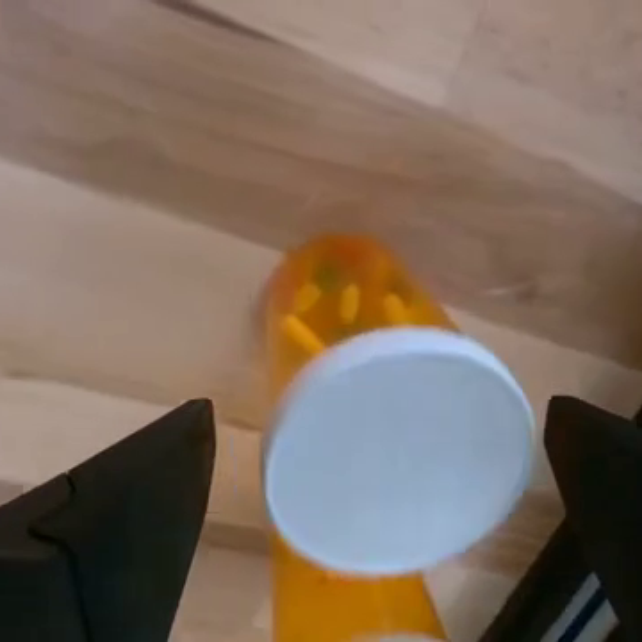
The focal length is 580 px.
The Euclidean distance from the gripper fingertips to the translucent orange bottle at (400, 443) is 0.015 m.
